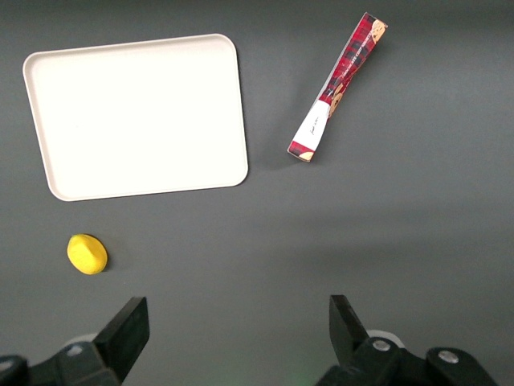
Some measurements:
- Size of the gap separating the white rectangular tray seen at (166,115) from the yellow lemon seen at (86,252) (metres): 0.06 m
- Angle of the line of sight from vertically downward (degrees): 10 deg
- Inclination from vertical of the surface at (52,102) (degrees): 89 deg
